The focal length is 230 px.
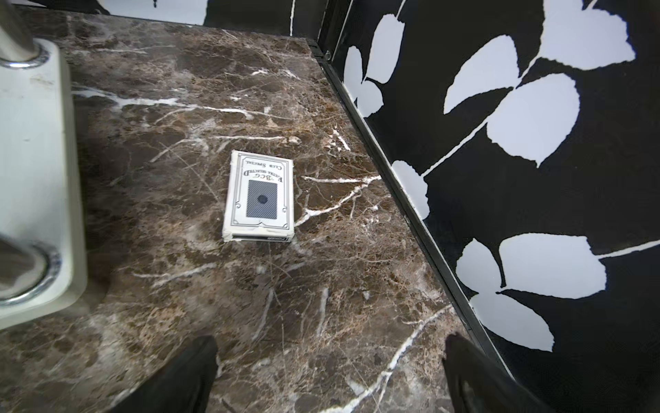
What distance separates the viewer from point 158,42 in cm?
30.9

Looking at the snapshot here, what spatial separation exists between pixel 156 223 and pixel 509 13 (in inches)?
15.84

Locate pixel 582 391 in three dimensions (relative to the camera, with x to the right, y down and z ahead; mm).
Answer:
(278, 181, 250)

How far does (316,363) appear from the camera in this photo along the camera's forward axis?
7.90 inches

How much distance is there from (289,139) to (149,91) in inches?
6.57

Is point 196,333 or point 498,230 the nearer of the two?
point 196,333

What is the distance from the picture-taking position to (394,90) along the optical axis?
0.38 meters

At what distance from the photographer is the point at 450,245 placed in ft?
1.14

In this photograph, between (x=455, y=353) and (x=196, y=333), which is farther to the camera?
(x=196, y=333)

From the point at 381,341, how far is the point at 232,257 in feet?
0.54

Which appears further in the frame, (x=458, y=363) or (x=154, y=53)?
(x=154, y=53)

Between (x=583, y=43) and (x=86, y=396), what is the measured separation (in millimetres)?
459

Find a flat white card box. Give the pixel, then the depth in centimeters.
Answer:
[259,200], 23.1 centimeters

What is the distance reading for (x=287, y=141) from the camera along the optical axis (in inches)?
11.97

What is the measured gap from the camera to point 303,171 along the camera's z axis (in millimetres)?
290

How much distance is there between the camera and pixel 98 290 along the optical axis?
0.573 ft

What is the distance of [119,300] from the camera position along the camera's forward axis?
17.7 centimetres

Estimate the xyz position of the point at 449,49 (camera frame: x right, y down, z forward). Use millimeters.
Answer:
(159, -197, 300)
